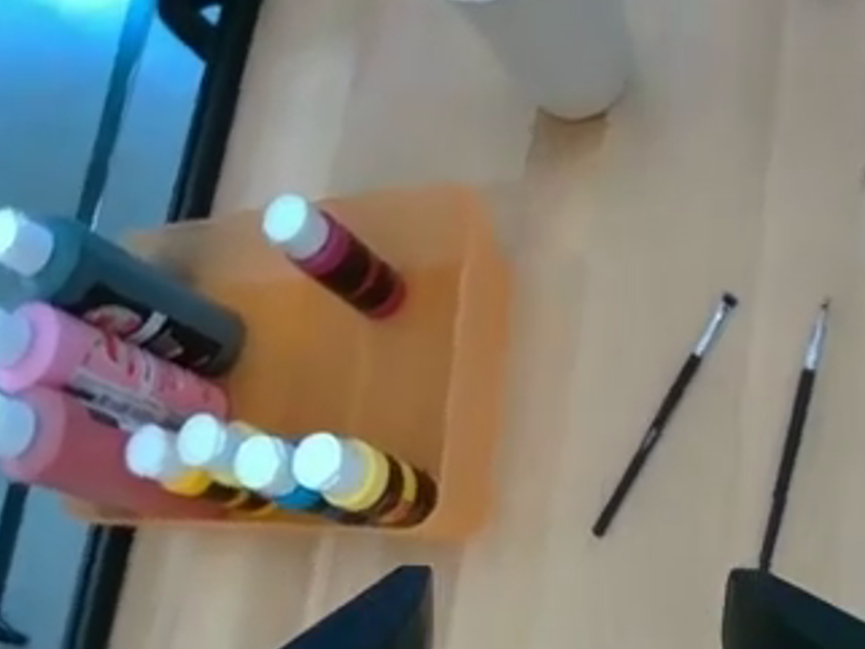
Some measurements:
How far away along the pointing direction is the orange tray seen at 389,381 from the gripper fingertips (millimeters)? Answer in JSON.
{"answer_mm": 404}
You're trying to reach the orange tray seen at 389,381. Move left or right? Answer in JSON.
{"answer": "left"}
